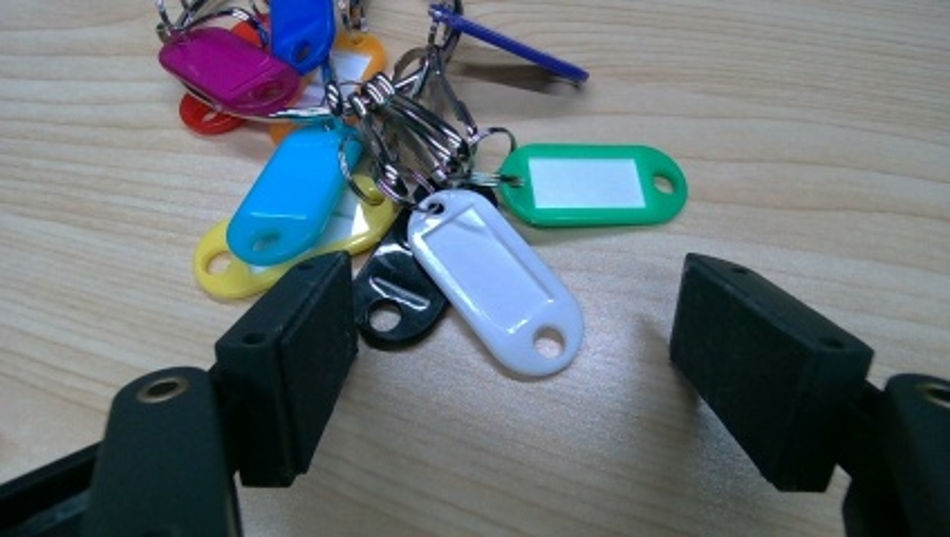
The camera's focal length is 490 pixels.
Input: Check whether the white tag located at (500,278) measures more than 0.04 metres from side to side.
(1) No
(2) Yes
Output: (1)
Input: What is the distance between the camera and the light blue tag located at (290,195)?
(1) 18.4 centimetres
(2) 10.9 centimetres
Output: (2)
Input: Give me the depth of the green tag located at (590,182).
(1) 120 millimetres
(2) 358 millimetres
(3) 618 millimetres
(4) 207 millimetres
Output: (1)
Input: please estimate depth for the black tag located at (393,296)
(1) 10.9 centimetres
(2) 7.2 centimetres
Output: (1)
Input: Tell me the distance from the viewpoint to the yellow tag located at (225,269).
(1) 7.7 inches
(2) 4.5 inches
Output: (2)
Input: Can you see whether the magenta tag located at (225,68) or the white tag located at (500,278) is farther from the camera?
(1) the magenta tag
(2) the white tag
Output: (1)
